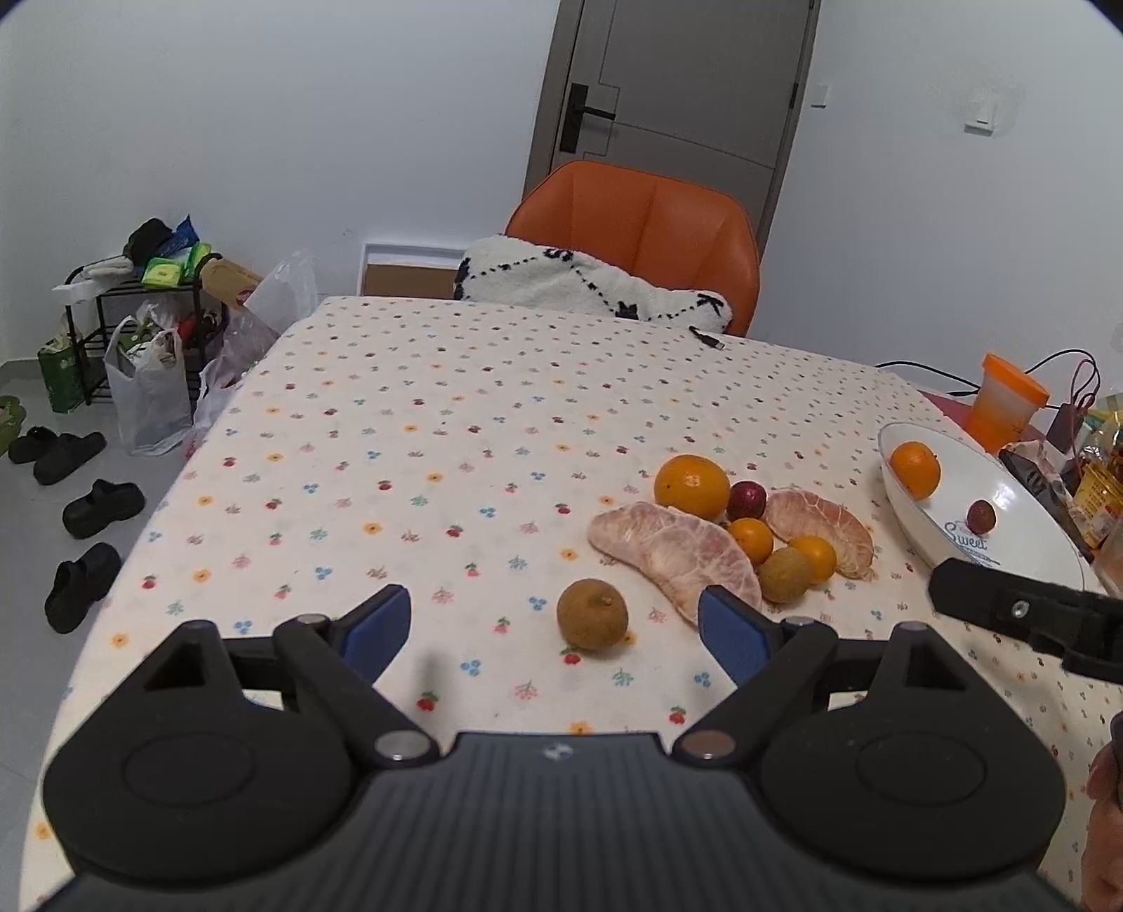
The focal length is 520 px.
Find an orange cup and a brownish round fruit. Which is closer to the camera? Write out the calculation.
Orange cup: pixel (1000, 426), depth ≈ 45.2 cm
Brownish round fruit: pixel (590, 606), depth ≈ 18.3 cm
Depths: 18.3 < 45.2
Answer: brownish round fruit
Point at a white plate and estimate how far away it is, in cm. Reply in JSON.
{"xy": [941, 533], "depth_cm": 23.4}
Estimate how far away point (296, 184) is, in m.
1.340
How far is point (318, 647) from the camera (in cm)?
8.3
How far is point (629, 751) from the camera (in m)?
0.059
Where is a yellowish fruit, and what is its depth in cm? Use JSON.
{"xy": [816, 549], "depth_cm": 23.6}
